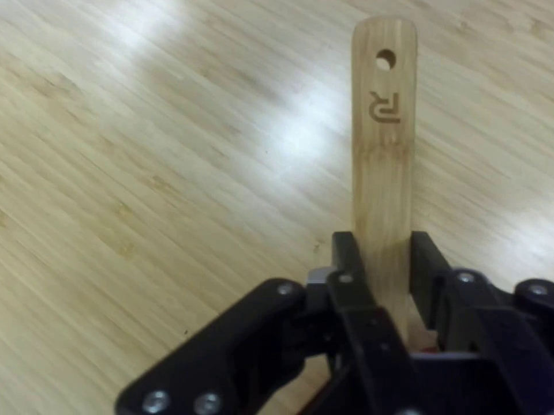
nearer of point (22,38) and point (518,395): Point (518,395)
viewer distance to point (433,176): 22cm
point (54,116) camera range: 27cm
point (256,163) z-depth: 24cm
